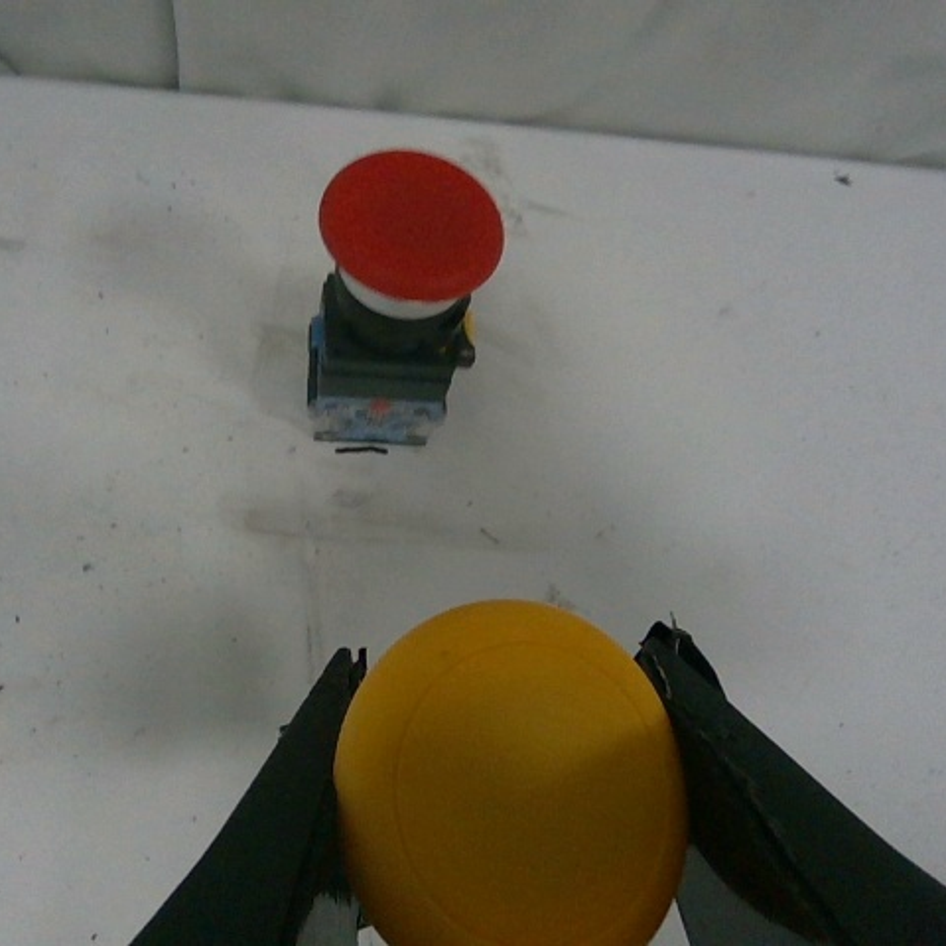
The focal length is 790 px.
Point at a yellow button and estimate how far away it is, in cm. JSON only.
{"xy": [513, 799], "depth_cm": 7.3}
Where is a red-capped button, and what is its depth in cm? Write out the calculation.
Position in the image: (408, 221)
Edge pixels: (320, 225), (501, 225)
Apparent size = 501 - 320 = 181 px
True size ≈ 3.7 cm
Depth = focal length * true size / apparent size = 790 * 3.7 / 181 = 16.1 cm
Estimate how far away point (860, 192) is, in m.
0.299
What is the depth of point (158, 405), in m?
0.217
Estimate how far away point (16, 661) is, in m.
0.185
